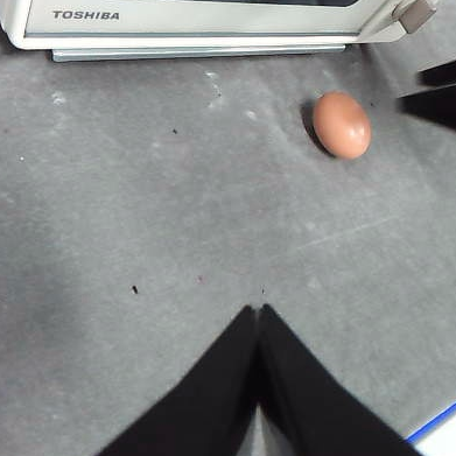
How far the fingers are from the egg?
334 mm.
